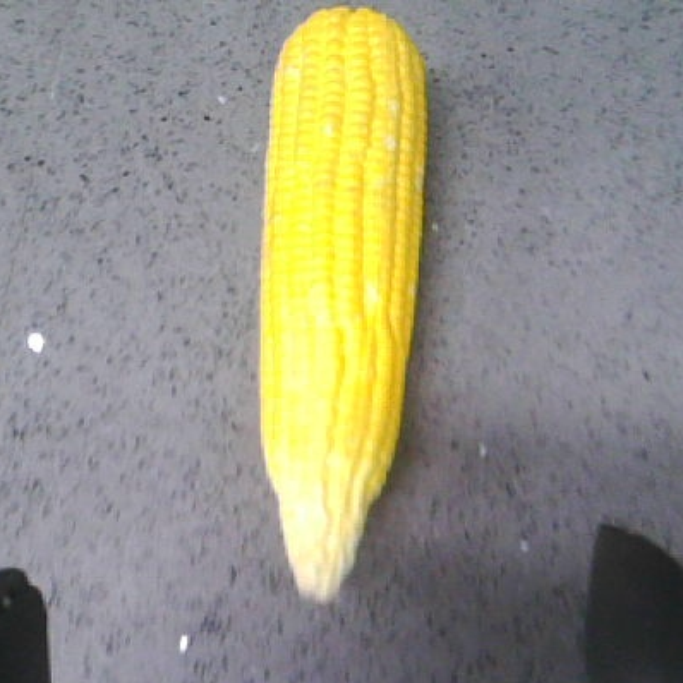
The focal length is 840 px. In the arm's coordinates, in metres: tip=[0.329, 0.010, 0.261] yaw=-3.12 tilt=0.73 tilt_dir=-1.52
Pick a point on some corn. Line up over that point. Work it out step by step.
Corn: pixel (349, 110)
Spot straight below the gripper: (344, 675)
Gap right in the picture ~ 0.008 m
Gap up in the picture ~ 0.162 m
Picture right, in the arm's axes = (cos(yaw), sin(yaw)) = (cos(-3.12), sin(-3.12)) = (-1.000, -0.022)
Picture up, in the arm's axes = (-sin(yaw), cos(yaw)) = (0.022, -1.000)
Move = gap right * picture right + gap up * picture up = 0.008 * (-1.000, -0.022) + 0.162 * (0.022, -1.000) = (-0.004, -0.162) m
Goal = tip + move = (0.329, 0.010) + (-0.004, -0.162) = (0.325, -0.152) m
Distance to move = sqrt((-0.004)**2 + (-0.162)**2) = 0.162 m
Lined up to begin with (within 0.02 m)? 0.162 >= 0.02, so no
